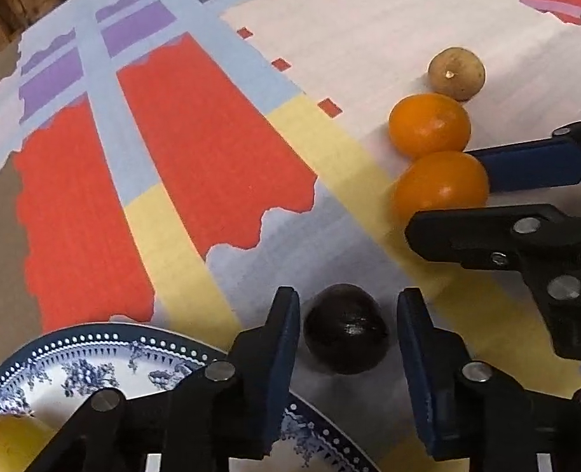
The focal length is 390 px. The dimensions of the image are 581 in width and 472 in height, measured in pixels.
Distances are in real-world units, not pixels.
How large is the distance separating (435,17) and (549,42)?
0.265ft

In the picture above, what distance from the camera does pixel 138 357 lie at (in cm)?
13.6

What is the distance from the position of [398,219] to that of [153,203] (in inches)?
4.55

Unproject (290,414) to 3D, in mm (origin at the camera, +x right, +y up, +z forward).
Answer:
(-2, -58, 117)

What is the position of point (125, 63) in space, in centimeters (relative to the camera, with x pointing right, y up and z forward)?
(-12.7, 12.3, 25.3)

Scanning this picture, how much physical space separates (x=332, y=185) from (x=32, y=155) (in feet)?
0.696

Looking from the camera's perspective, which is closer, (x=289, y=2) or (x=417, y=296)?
(x=417, y=296)

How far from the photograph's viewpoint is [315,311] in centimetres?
12.3

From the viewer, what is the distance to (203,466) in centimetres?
5.6

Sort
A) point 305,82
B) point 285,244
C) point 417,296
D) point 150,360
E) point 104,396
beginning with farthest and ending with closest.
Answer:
point 305,82 > point 285,244 > point 150,360 > point 417,296 > point 104,396

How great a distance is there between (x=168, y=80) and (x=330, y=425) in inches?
8.53

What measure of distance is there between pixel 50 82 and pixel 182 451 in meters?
0.327

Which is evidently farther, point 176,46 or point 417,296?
point 176,46

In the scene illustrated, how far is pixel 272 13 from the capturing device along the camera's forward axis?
24.7 cm

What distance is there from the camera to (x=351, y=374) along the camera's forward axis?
0.432 feet

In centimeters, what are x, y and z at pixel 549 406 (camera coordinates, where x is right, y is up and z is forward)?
(5.2, -3.8, 6.3)

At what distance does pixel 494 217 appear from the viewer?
0.328 feet

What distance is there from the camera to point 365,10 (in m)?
0.232

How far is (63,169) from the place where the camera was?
0.212 m

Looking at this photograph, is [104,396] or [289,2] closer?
[104,396]

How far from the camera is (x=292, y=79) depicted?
208mm

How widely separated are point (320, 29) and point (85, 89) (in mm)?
177

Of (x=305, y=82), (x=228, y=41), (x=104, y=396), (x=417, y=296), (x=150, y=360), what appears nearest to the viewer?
(x=104, y=396)
